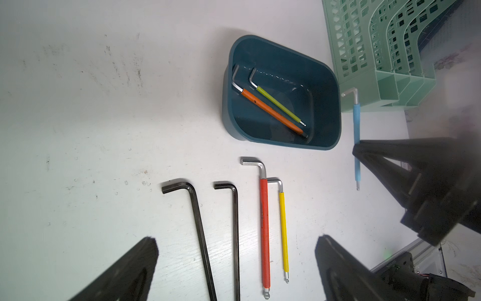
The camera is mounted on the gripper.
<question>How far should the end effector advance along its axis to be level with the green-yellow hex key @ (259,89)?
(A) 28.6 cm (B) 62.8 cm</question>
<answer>A</answer>
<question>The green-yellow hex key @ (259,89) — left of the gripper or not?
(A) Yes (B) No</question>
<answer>B</answer>
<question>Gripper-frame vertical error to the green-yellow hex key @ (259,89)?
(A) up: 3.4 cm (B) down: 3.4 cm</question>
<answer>A</answer>
